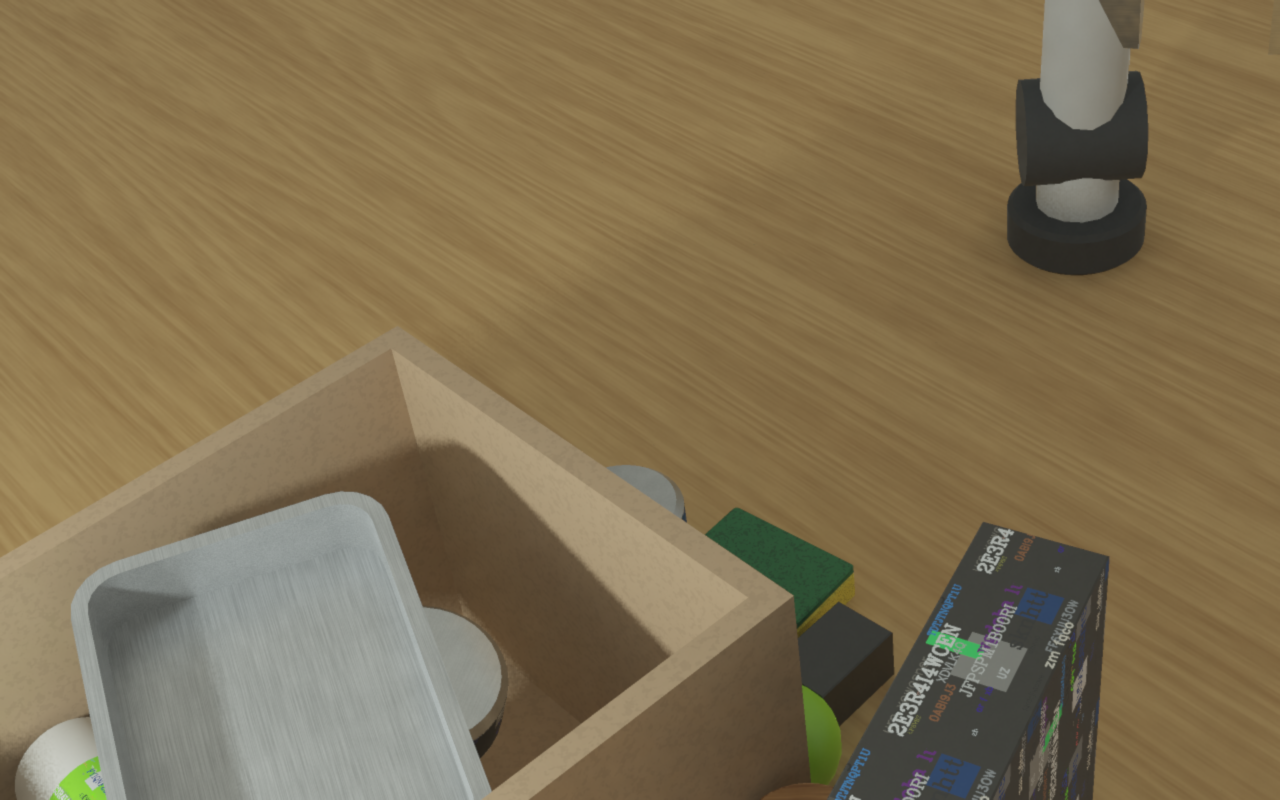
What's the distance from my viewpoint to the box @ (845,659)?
0.958 m
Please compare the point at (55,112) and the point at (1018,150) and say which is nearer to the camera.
the point at (1018,150)
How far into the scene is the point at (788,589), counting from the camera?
1.018 m
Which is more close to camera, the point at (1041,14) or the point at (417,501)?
the point at (417,501)
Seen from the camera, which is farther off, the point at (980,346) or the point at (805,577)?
the point at (980,346)
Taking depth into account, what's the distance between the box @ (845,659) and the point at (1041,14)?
0.819 m
